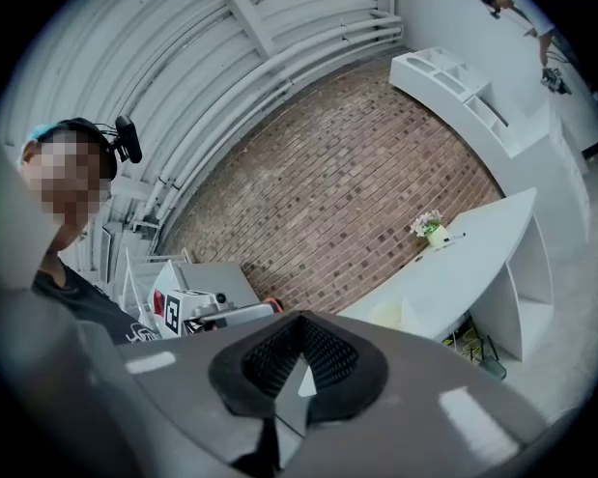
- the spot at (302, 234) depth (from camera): 40.2 in
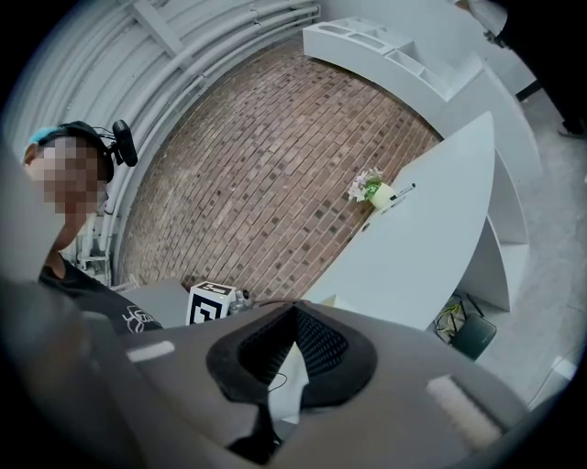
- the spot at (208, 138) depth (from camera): 31.7 in
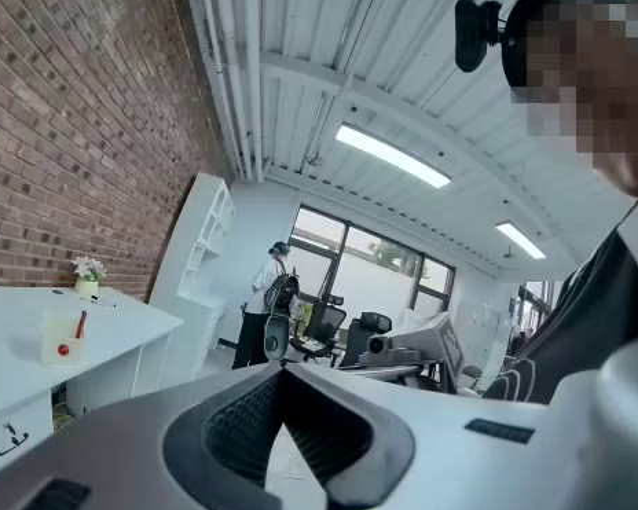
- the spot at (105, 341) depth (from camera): 17.5 in
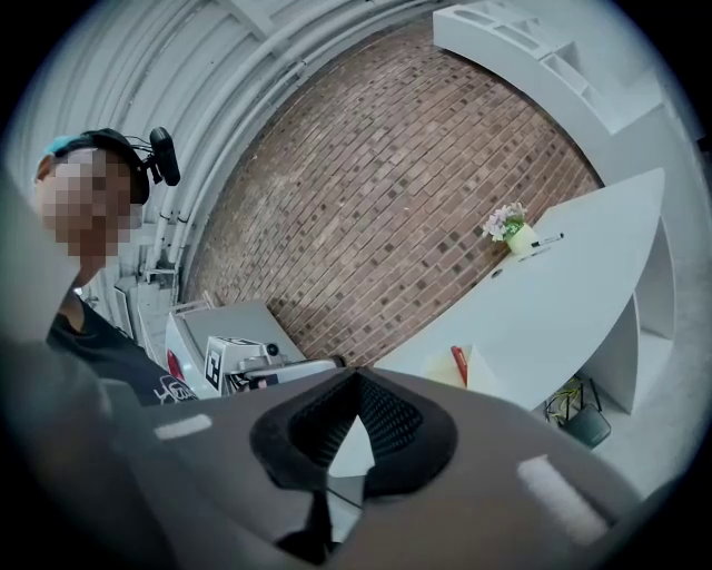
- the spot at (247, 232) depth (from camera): 40.8 in
